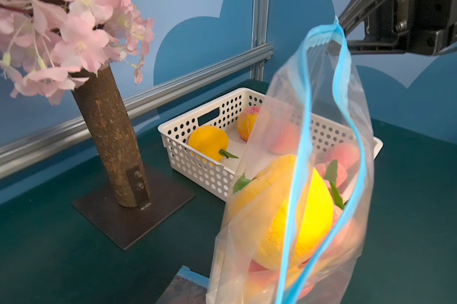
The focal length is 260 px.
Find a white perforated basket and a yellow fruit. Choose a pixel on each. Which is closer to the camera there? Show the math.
White perforated basket: at (223, 109), depth ≈ 55.1 cm
Yellow fruit: at (207, 140), depth ≈ 46.7 cm
Depths: 46.7 < 55.1
Closer to the camera: yellow fruit
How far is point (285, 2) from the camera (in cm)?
71.4
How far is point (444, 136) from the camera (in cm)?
66.9
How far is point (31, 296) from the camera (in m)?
0.301
